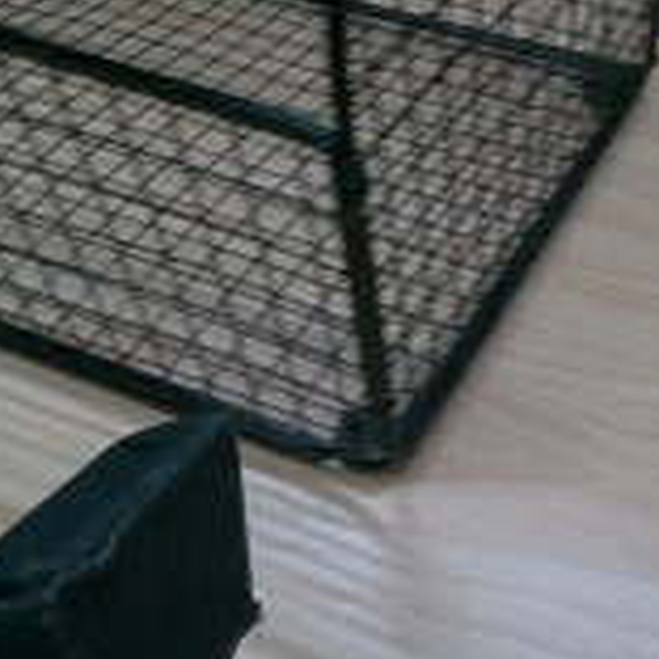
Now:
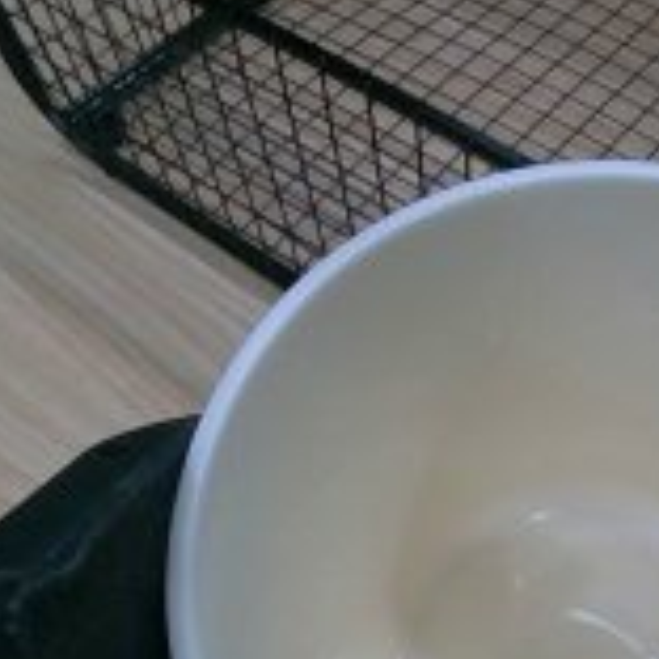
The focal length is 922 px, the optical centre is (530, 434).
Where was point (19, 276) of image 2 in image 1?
out of view
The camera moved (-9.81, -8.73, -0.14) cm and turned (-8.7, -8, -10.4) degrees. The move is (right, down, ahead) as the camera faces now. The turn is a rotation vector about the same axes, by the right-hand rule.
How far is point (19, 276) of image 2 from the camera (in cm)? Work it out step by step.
In image 1: out of view, so can't triangulate
Depth by eye ~ 28.6 cm
